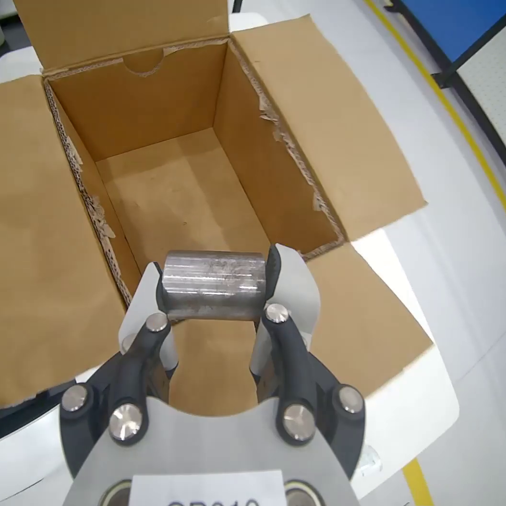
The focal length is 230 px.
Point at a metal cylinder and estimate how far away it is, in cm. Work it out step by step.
Pixel: (218, 285)
Edges: (213, 251), (213, 318)
Span in the image = 318 - 251 = 67 px
True span ~ 3.2 cm
Distance = focal length * true span / span in the image = 230 * 3.2 / 67 = 11.0 cm
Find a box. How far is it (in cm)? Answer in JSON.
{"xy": [160, 131], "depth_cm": 37.4}
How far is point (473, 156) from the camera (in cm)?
150.0
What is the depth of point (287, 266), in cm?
10.0
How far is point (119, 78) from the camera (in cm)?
26.5
